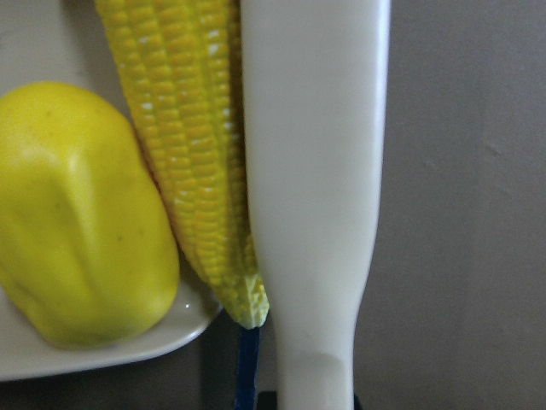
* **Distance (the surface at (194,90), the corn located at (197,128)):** 1.1 centimeters.
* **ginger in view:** No.
